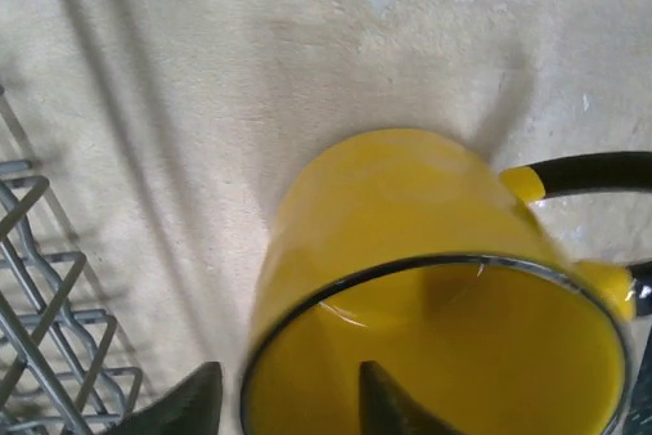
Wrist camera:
How big is the gap between the gripper tips and the yellow cup?
[a] 7 cm [b] 14 cm [c] 29 cm
a
